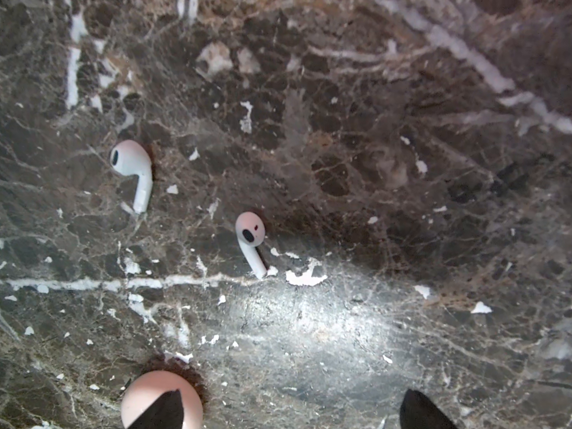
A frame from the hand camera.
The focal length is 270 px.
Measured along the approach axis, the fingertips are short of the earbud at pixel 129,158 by 7 cm.
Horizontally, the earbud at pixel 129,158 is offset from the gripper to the left.
